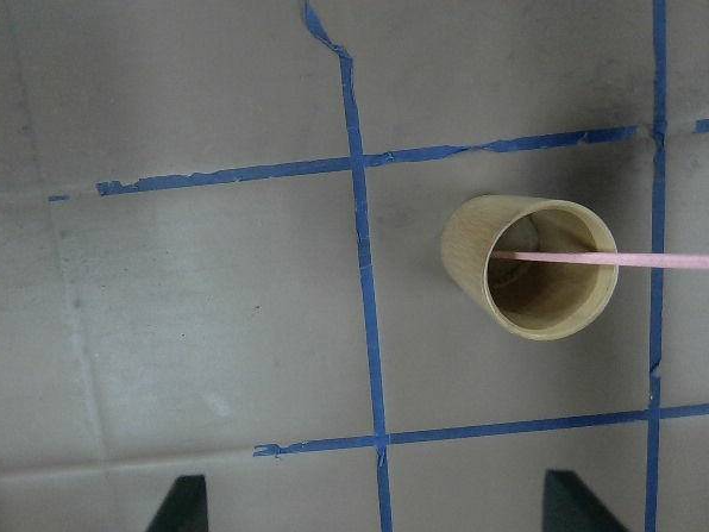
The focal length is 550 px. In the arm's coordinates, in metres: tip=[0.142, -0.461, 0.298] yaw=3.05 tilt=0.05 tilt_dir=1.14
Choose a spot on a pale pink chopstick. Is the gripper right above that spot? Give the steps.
Pale pink chopstick: pixel (602, 258)
Where the gripper would land: (352, 304)
Offset right in the image ≈ 0.144 m
Offset up in the image ≈ 0.049 m
Image right, in the arm's axes = (cos(yaw), sin(yaw)) = (cos(3.05), sin(3.05)) = (-0.996, 0.091)
Image up, in the arm's axes = (-sin(yaw), cos(yaw)) = (-0.091, -0.996)
Move = offset right × image right + offset up × image up = 0.144 × (-0.996, 0.091) + 0.049 × (-0.091, -0.996) = (-0.148, -0.036) m
Target = tip + move = (0.142, -0.461) + (-0.148, -0.036) = (-0.006, -0.497) m
Length of the move = √((-0.148)² + (-0.036)²) = 0.152 m
Lined up (within 0.02 m)? 0.152 ≥ 0.02, so no
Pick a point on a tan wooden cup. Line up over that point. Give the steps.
Tan wooden cup: pixel (540, 300)
Where the gripper would land: (352, 304)
Offset right in the image ≈ 0.130 m
Offset up in the image ≈ 0.015 m
Image right, in the arm's axes = (cos(yaw), sin(yaw)) = (cos(3.05), sin(3.05)) = (-0.996, 0.091)
Image up, in the arm's axes = (-sin(yaw), cos(yaw)) = (-0.091, -0.996)
Move = offset right × image right + offset up × image up = 0.130 × (-0.996, 0.091) + 0.015 × (-0.091, -0.996) = (-0.131, -0.003) m
Target = tip + move = (0.142, -0.461) + (-0.131, -0.003) = (0.011, -0.464) m
Length of the move = √((-0.131)² + (-0.003)²) = 0.131 m
Already lined up (within 0.02 m)? 0.131 ≥ 0.02, so no
